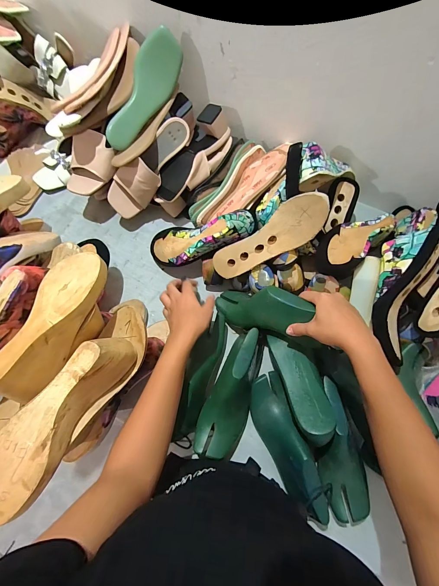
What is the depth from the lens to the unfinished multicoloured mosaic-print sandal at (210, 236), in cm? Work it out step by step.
Opposite edges: (150, 251), (256, 225)
Actual span across the view ≈ 22.2 cm
Span in the image = √((256 − 150)² + (251 − 225)²) = 109 px
Focal length ≈ 270 px
Depth = focal length × actual span / span in the image = 270 × 22.2 / 109 = 55.0 cm
